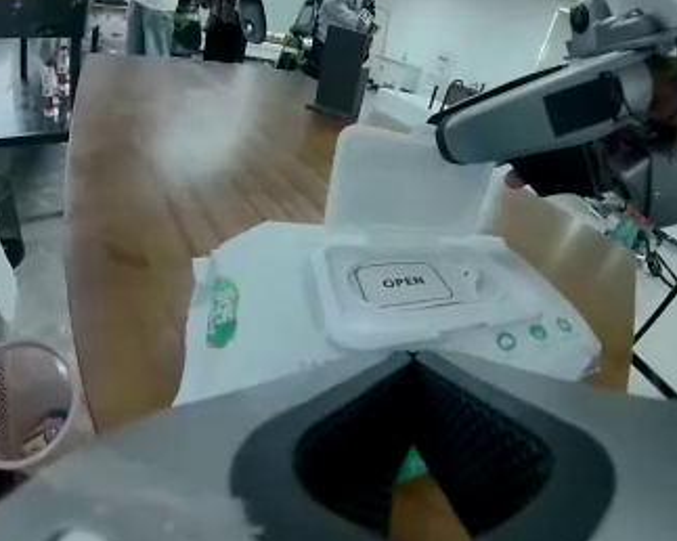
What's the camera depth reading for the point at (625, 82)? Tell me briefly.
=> It's about 0.082 meters away.
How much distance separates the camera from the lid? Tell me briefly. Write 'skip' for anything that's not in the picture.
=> Around 0.145 meters.
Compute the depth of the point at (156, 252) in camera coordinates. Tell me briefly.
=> The point at (156, 252) sits about 0.189 meters away.
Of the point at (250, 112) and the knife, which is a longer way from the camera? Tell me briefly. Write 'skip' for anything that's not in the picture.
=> skip
